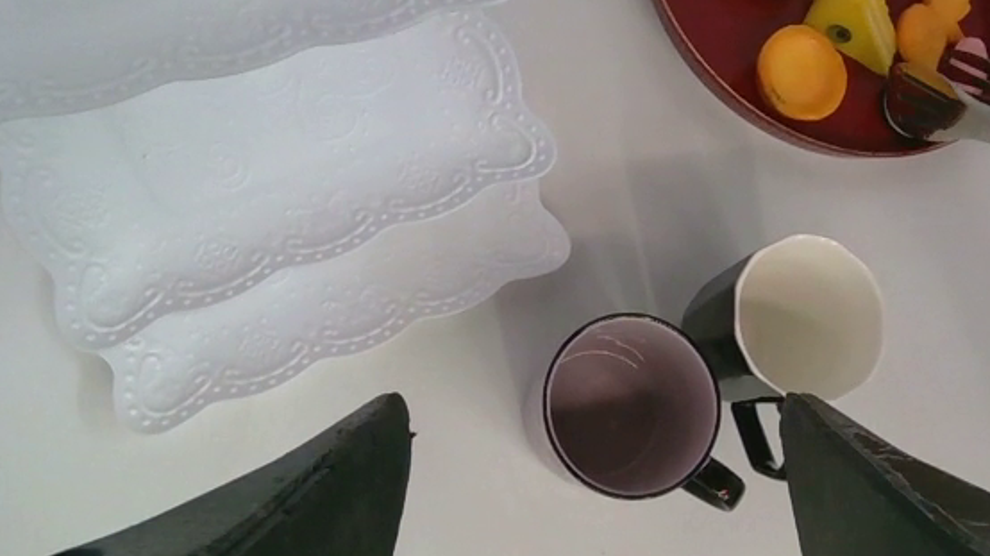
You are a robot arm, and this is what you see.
Q: Which way should the black mug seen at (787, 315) be pushed to move it toward the nearest side edge of the photo, left or right?
A: Right.
Q: If a left-to-right scan line sweeps across the photo, does it pass the gripper after or before the black mug?
A: Before.
